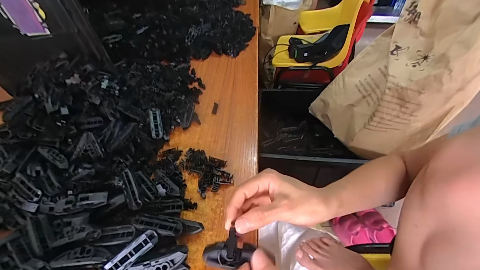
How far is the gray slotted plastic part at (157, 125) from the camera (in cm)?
41.8
